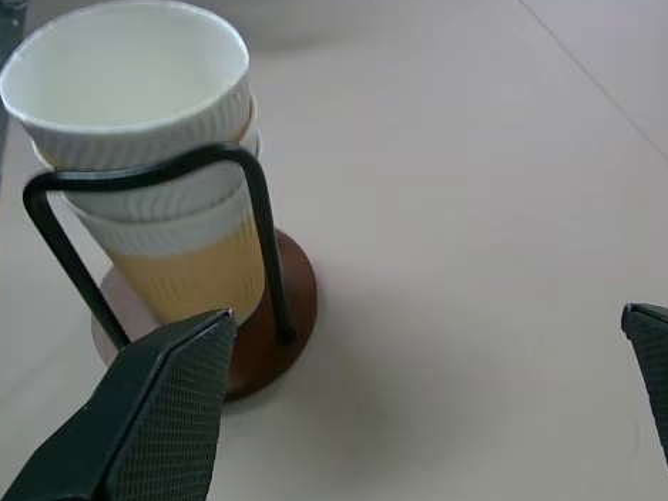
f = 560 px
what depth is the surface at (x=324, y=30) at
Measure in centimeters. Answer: 43.0cm
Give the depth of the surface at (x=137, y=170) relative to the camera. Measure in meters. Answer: 0.163m
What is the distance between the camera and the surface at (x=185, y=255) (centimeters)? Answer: 20.3cm
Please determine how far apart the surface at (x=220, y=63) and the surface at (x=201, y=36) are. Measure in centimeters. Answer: 1.2cm
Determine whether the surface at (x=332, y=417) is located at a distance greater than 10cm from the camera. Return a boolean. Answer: true
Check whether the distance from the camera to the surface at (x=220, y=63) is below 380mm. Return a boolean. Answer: true
